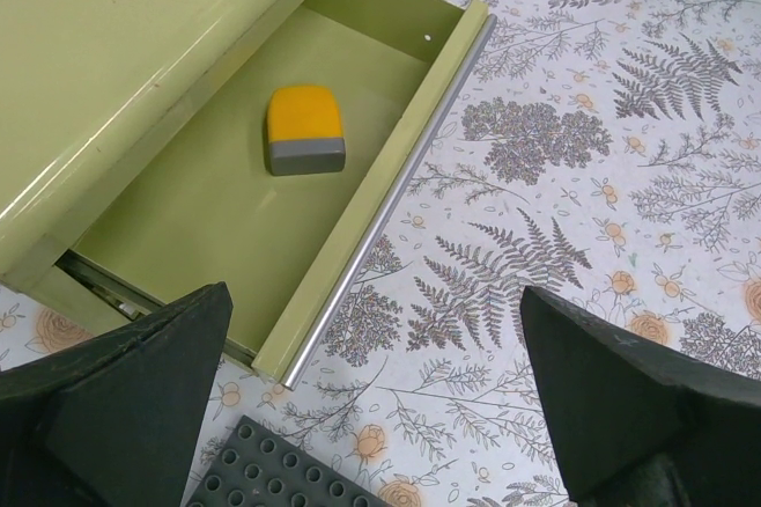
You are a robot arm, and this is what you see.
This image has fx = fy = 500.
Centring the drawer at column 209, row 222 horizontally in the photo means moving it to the right.
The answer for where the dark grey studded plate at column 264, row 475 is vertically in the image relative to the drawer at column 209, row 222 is down.
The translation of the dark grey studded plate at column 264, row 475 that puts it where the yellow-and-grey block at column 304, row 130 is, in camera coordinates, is 25 mm right, 202 mm up and 5 mm back.
